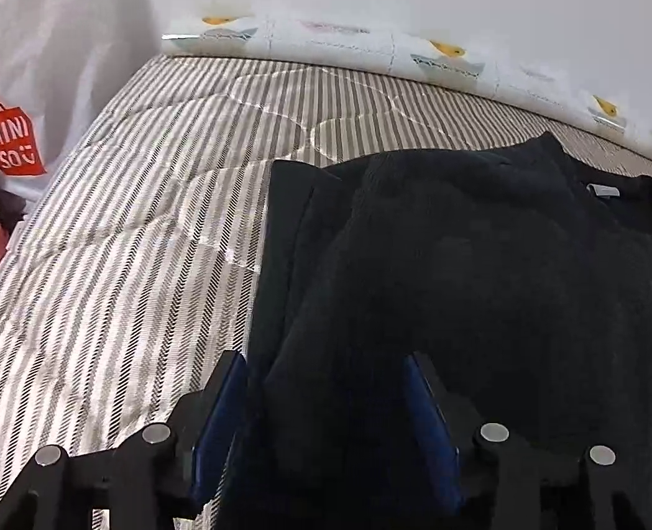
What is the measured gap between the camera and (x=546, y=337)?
0.548 ft

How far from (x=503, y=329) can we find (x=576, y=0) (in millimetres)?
419

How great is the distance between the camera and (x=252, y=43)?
13.27 inches

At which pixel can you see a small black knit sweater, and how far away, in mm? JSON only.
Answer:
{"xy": [516, 278], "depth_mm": 185}

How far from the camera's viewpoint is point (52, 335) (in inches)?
5.77

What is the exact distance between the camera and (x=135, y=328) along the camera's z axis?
158mm

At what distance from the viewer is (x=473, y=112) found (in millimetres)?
356

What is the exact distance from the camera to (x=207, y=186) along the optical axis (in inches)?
8.81

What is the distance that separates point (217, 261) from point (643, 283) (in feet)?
0.914

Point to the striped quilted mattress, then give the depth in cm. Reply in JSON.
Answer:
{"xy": [132, 227], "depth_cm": 19.6}

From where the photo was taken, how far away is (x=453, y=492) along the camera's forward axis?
6.6cm

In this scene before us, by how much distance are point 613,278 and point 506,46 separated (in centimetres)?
31.8

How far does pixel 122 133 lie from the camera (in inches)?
9.82

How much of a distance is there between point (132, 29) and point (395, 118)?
12.69 inches

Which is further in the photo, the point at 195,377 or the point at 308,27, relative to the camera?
the point at 308,27

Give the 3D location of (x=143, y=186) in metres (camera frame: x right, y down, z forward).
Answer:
(-0.113, -0.048, 0.217)

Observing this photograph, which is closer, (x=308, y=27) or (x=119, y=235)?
(x=119, y=235)

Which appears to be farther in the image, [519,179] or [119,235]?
[519,179]

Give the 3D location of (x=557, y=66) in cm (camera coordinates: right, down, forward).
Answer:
(29.3, -24.9, 37.2)

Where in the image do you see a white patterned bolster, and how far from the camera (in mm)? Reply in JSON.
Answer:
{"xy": [394, 47], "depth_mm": 350}

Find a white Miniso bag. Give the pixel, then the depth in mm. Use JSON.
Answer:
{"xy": [20, 79], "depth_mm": 255}
